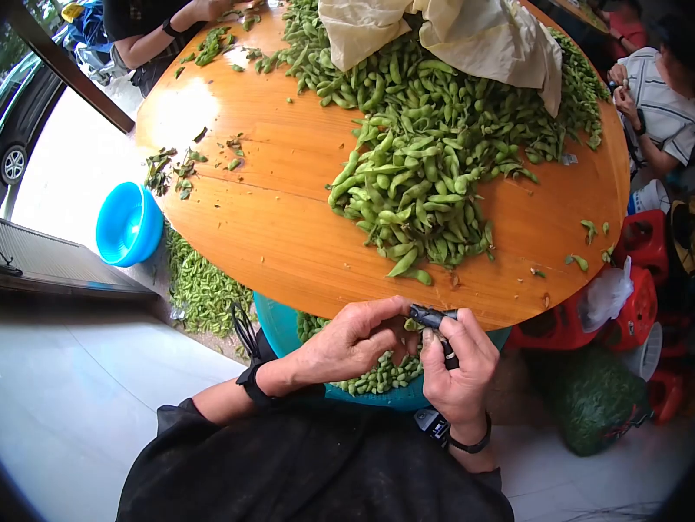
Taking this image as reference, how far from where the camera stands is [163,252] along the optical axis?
1060 millimetres

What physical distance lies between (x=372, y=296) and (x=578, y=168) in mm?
455

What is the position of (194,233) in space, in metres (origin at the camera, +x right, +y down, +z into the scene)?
(-0.214, -0.035, 0.327)

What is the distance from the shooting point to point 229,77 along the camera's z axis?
36.7cm

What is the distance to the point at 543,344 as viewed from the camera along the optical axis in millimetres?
818

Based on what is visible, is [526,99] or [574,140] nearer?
[526,99]

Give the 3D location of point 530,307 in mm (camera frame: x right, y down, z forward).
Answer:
(256, 69, 305)

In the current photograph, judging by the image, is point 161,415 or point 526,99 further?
point 526,99

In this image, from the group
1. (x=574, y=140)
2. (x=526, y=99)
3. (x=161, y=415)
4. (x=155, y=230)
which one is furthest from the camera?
(x=155, y=230)

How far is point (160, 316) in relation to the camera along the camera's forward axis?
40.54 inches

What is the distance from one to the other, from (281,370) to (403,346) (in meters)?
0.129

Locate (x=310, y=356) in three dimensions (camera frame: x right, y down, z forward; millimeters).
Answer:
(-34, 88, 233)

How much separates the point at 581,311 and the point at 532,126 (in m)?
0.634

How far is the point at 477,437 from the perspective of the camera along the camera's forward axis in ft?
0.756

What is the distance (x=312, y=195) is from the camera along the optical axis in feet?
1.075

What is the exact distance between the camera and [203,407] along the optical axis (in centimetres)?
25.7

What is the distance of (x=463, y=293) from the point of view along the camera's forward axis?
312mm

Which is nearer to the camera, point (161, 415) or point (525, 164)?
point (161, 415)

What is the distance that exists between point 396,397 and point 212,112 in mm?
553

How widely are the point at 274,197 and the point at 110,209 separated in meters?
1.204

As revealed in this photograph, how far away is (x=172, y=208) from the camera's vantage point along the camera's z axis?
0.331 metres

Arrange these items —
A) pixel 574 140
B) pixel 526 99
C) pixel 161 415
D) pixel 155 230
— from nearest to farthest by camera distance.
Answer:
pixel 161 415, pixel 526 99, pixel 574 140, pixel 155 230

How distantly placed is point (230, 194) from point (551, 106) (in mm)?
506
